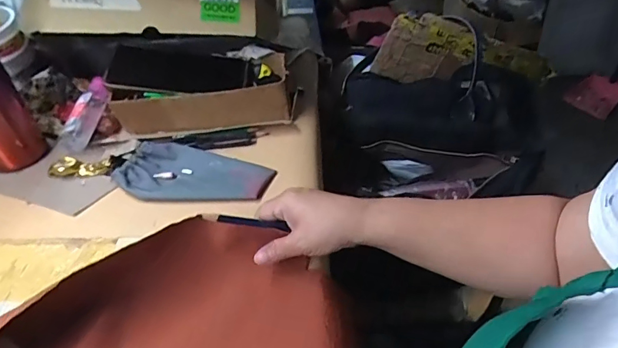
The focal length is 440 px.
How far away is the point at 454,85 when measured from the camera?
2.363 feet

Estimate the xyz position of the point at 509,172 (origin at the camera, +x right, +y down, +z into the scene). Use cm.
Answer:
(29.6, -0.2, 62.8)

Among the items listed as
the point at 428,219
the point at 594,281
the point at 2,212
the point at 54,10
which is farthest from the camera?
the point at 54,10

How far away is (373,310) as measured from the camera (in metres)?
0.692

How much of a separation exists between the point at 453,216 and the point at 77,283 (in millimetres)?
337

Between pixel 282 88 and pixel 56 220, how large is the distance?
0.296 metres

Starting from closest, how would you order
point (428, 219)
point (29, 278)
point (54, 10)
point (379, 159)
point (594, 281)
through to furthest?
1. point (594, 281)
2. point (428, 219)
3. point (29, 278)
4. point (54, 10)
5. point (379, 159)

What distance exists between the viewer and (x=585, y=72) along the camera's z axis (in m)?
1.865

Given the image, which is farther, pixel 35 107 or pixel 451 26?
pixel 451 26

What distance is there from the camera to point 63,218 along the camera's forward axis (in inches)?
19.50

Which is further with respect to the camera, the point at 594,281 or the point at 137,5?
the point at 137,5

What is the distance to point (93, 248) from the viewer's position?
453 millimetres

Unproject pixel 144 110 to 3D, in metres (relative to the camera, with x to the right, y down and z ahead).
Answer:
(-0.205, -0.078, 0.562)

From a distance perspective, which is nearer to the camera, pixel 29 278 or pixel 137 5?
pixel 29 278

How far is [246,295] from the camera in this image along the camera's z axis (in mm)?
384

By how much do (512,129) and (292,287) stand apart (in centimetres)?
51.1

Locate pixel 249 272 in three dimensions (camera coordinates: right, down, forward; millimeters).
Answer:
(-53, 89, 397)

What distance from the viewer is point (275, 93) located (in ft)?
1.824

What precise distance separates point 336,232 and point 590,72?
1.968 metres

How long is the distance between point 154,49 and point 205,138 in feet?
0.468

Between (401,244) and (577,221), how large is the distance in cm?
13.8

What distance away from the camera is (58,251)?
1.491 feet

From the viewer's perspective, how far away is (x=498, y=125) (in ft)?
2.305
